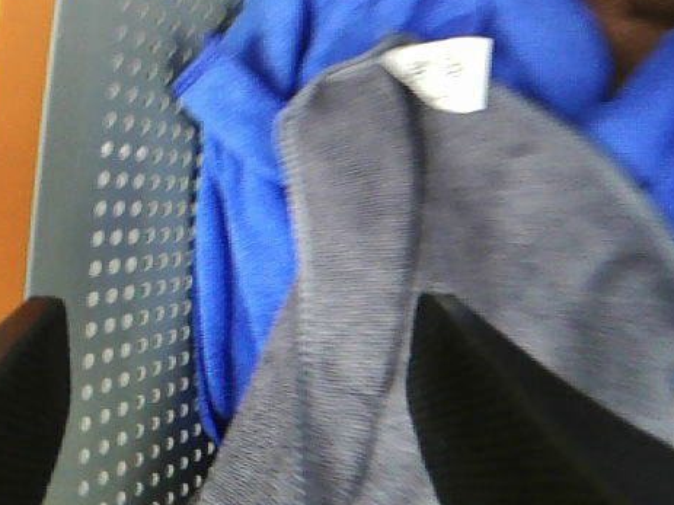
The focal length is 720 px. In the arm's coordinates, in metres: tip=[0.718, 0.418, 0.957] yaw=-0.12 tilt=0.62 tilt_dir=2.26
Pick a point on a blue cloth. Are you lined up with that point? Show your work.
Blue cloth: at (387, 2)
Spot straight below the gripper: (418, 270)
Gap right in the image ≈ -0.014 m
Gap up in the image ≈ 0.098 m
Image right, in the arm's axes = (cos(yaw), sin(yaw)) = (cos(-0.12), sin(-0.12)) = (0.993, -0.120)
Image up, in the arm's axes = (-sin(yaw), cos(yaw)) = (0.120, 0.993)
Move = gap right × image right + gap up × image up = -0.014 × (0.993, -0.120) + 0.098 × (0.120, 0.993) = (-0.002, 0.099) m
New position = tip + move = (0.718, 0.418) + (-0.002, 0.099) = (0.716, 0.517) m
Distance to move = √((-0.002)² + 0.099²) = 0.099 m
Lined up (within 0.02 m)? 0.099 ≥ 0.02, so no
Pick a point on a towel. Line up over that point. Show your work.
Towel: at (472, 278)
Spot straight below the gripper: (418, 270)
Gap right in the image ≈ 0.018 m
Gap up in the image ≈ -0.001 m
Image right, in the arm's axes = (cos(yaw), sin(yaw)) = (cos(-0.12), sin(-0.12)) = (0.993, -0.120)
Image up, in the arm's axes = (-sin(yaw), cos(yaw)) = (0.120, 0.993)
Move = gap right × image right + gap up × image up = 0.018 × (0.993, -0.120) + (-0.001) × (0.120, 0.993) = (0.018, -0.003) m
New position = tip + move = (0.718, 0.418) + (0.018, -0.003) = (0.736, 0.415) m
Distance to move = √(0.018² + (-0.003)²) = 0.018 m
Lined up before the move (within 0.02 m)? 0.018 < 0.02, so yes
